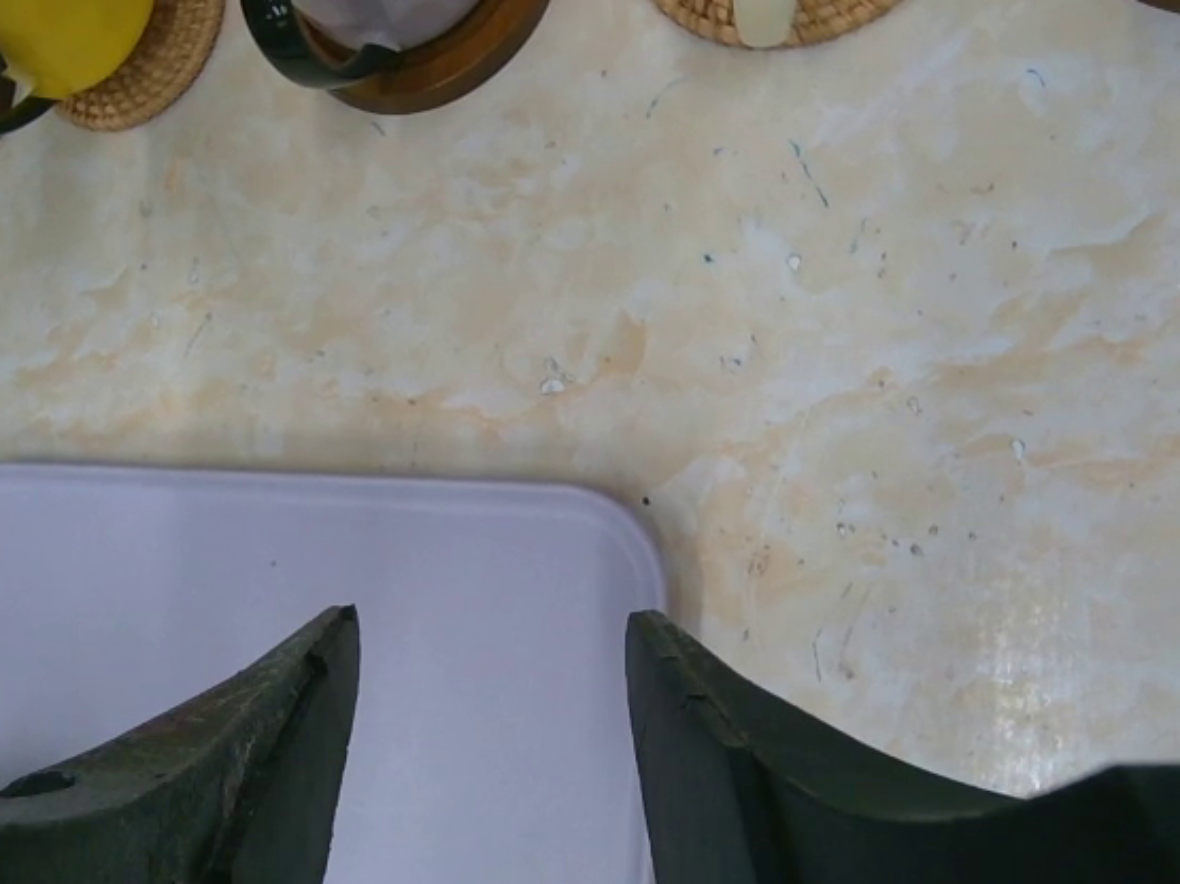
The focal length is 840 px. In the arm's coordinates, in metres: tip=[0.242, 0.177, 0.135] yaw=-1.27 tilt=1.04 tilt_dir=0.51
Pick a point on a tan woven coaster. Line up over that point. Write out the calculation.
Tan woven coaster: pixel (166, 62)
Where the gripper would land: (625, 628)
Offset right in the image ≈ -0.176 m
Offset up in the image ≈ 0.219 m
Image right, in the arm's axes = (cos(yaw), sin(yaw)) = (cos(-1.27), sin(-1.27)) = (0.296, -0.955)
Image up, in the arm's axes = (-sin(yaw), cos(yaw)) = (0.955, 0.296)
Move = offset right × image right + offset up × image up = -0.176 × (0.296, -0.955) + 0.219 × (0.955, 0.296) = (0.157, 0.233) m
Goal = tip + move = (0.242, 0.177) + (0.157, 0.233) = (0.399, 0.410) m
Length of the move = √(0.157² + 0.233²) = 0.281 m
Lined up already (within 0.02 m)? 0.281 ≥ 0.02, so no
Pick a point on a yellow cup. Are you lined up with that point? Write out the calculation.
Yellow cup: pixel (58, 43)
Where the gripper would land: (625, 628)
Offset right in the image ≈ -0.182 m
Offset up in the image ≈ 0.197 m
Image right, in the arm's axes = (cos(yaw), sin(yaw)) = (cos(-1.27), sin(-1.27)) = (0.296, -0.955)
Image up, in the arm's axes = (-sin(yaw), cos(yaw)) = (0.955, 0.296)
Move = offset right × image right + offset up × image up = -0.182 × (0.296, -0.955) + 0.197 × (0.955, 0.296) = (0.134, 0.232) m
Goal = tip + move = (0.242, 0.177) + (0.134, 0.232) = (0.376, 0.409) m
Length of the move = √(0.134² + 0.232²) = 0.268 m
Lined up (within 0.02 m)? 0.268 ≥ 0.02, so no
